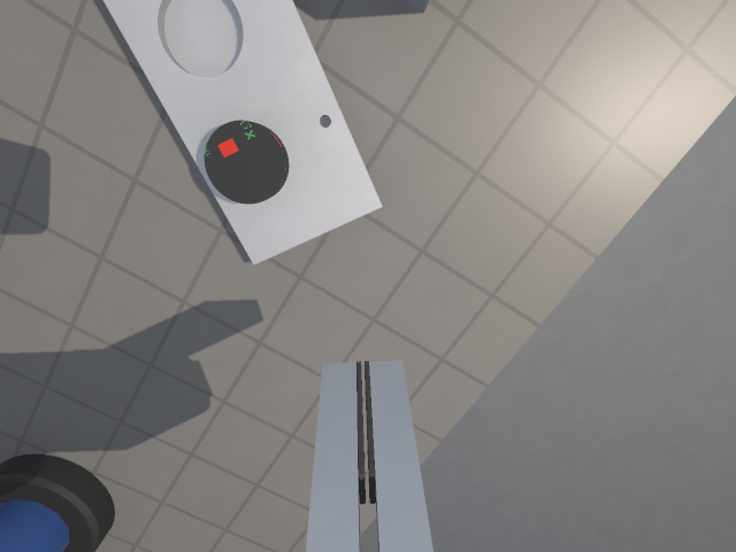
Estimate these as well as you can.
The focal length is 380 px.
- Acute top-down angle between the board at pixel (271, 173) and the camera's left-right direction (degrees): 66
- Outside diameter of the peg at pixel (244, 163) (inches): 1.5
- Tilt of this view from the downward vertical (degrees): 18
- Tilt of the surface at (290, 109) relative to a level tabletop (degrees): 0
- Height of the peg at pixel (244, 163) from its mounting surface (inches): 0.4
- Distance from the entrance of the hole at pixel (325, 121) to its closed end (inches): 0.3
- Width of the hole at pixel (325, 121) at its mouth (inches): 0.2
